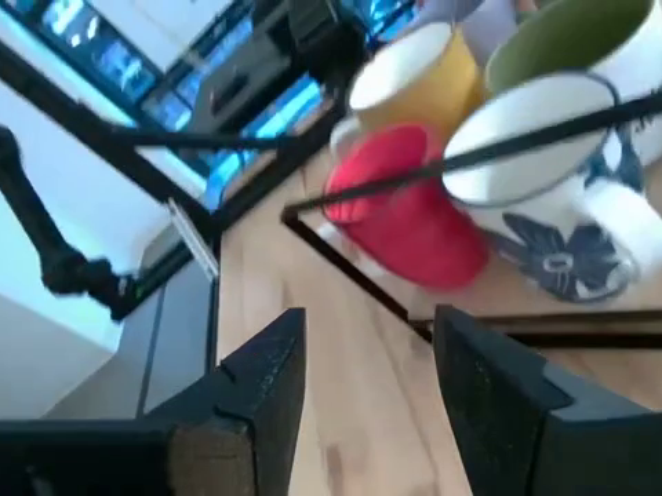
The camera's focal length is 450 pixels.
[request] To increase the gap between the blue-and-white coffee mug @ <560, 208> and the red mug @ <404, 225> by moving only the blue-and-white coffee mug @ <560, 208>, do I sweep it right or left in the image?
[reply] right
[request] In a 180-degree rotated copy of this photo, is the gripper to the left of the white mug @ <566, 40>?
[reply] no
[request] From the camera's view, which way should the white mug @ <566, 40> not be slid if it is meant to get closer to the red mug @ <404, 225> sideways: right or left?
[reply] right
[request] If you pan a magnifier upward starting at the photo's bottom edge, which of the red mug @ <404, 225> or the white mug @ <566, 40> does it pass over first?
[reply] the red mug
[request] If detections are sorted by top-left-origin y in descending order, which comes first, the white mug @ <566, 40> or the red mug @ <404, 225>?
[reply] the red mug
